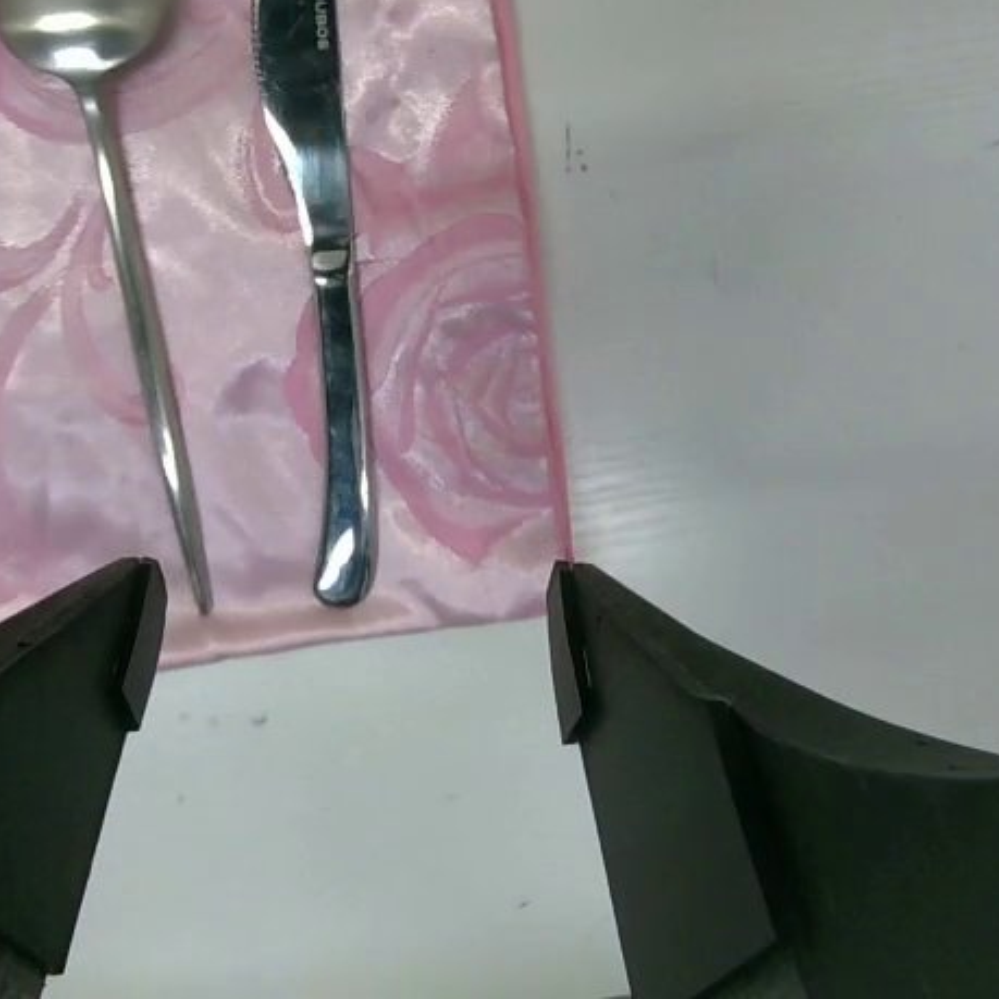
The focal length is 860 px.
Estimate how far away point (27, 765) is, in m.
0.101
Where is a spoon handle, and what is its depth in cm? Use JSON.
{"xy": [140, 303], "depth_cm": 24.0}
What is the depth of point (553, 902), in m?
0.338
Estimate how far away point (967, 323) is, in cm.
25.4
